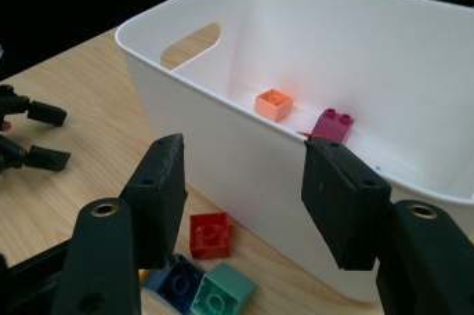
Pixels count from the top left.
Question: Locate the red block near [209, 224] first; is the white bin near [397, 58] on its left or right side in the image?
Answer: right

Question: Is the red block near [209, 224] too wide to fit in a gripper that opens to 2 centimeters? True or false?
Answer: true

Question: To get to the teal block near [225, 288], must the white bin near [397, 58] move right or left in the picture?
Answer: left

Question: In the photo, compared with the teal block near [225, 288], is the red block near [209, 224] down or up?
Answer: up

Question: Going by the picture alone, is the red block near [209, 224] up or down from the white bin near [397, 58]? One word.
Answer: down

